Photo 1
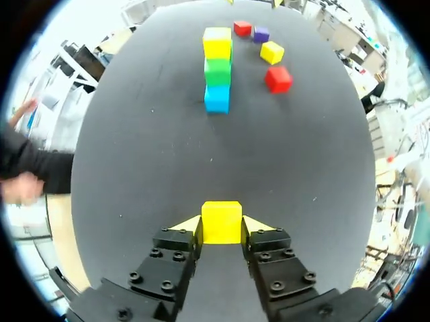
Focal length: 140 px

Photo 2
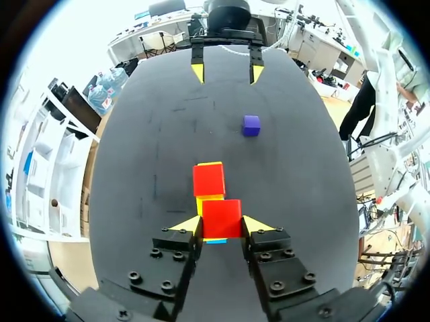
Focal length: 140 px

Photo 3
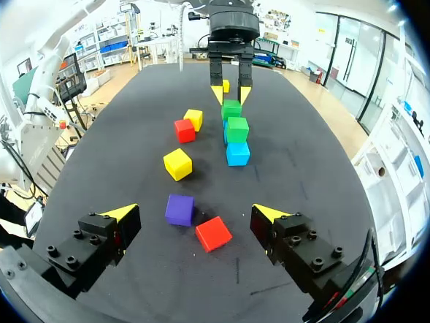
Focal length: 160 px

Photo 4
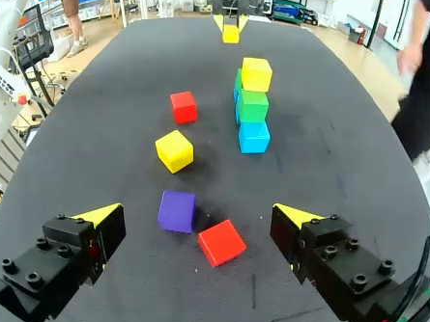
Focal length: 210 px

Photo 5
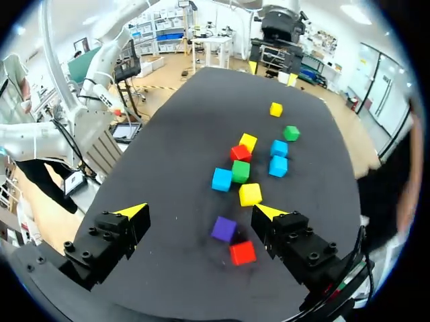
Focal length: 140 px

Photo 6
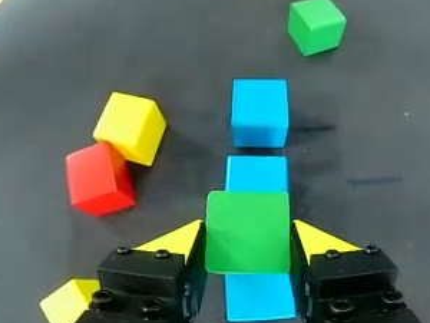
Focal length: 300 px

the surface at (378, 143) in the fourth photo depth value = 11.0 inches.
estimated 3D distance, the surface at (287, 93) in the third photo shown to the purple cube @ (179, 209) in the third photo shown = 21.1 inches.
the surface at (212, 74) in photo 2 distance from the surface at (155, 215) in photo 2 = 16.2 inches.
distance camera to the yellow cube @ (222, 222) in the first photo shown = 4.2 inches.
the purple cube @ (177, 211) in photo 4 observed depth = 6.8 inches.
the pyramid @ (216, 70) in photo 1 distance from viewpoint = 5.3 inches.
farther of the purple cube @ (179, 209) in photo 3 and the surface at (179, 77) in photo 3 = The surface at (179, 77) in photo 3.
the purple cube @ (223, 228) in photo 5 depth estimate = 7.4 inches.
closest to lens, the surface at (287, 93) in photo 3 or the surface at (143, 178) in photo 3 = The surface at (143, 178) in photo 3.
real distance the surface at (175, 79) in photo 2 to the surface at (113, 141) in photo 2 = 10.4 inches.
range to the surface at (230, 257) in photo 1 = 6.2 inches.
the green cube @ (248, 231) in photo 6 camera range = 4.2 inches.
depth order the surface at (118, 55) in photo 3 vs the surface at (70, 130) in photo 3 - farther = The surface at (118, 55) in photo 3.
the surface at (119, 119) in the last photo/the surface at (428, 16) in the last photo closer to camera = The surface at (119, 119) in the last photo.
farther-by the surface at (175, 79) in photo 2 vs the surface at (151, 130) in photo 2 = 2.8 inches.
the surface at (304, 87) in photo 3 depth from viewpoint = 109.4 inches.
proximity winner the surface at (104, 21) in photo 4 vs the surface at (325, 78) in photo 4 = The surface at (325, 78) in photo 4.
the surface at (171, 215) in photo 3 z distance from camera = 6.4 inches.
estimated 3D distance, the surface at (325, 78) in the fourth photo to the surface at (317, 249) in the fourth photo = 17.3 inches.
